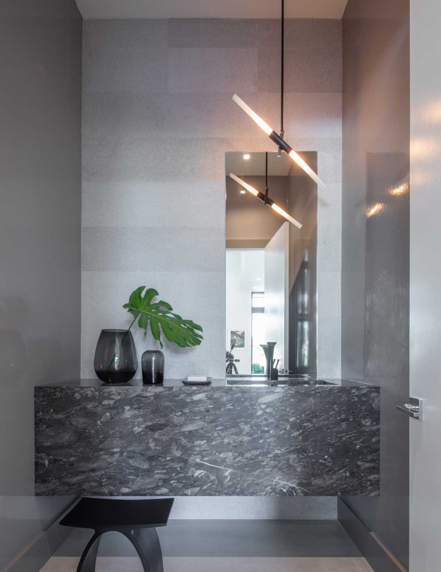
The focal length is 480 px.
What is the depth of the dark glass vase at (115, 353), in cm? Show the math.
Endpoints: (115, 329), (115, 384)
Actual span ~ 27.2 cm
Span in pixels = 384 - 329 = 55 px
Distance = focal length * actual span / span in pixels = 480 * 27.2 / 55 = 237.4 cm
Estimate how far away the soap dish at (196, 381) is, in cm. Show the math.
Endpoints: (181, 381), (211, 381)
Actual span ~ 14.4 cm
Span in pixels = 211 - 181 = 30 px
Distance = focal length * actual span / span in pixels = 480 * 14.4 / 30 = 230.4 cm
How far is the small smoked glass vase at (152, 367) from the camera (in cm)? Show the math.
Endpoints: (152, 350), (152, 385)
Actual span ~ 17.5 cm
Span in pixels = 385 - 350 = 35 px
Distance = focal length * actual span / span in pixels = 480 * 17.5 / 35 = 240.0 cm
